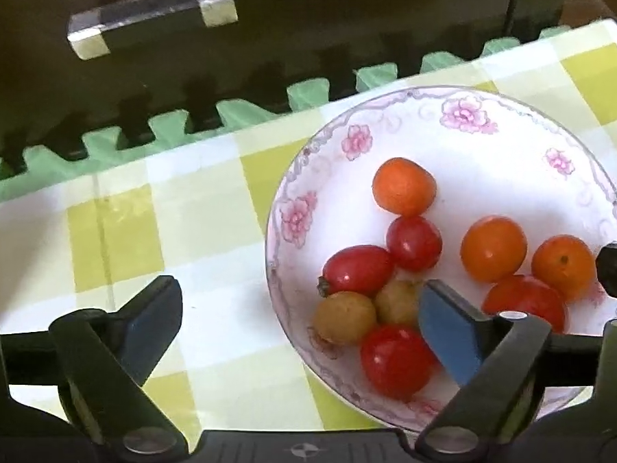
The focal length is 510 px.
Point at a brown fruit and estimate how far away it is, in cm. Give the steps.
Position in the image: (345, 318)
Edges: (313, 318), (376, 318)
Size in pixels = 376 - 313 = 63 px
Physical size ~ 2.8 cm
Depth = focal length * physical size / size in pixels = 510 * 2.8 / 63 = 22.7 cm
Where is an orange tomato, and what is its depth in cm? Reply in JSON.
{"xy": [493, 247], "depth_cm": 22.8}
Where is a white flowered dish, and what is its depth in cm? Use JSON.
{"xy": [497, 157], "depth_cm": 27.8}
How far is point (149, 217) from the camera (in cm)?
28.8
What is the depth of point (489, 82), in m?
0.318
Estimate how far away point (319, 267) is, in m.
0.252
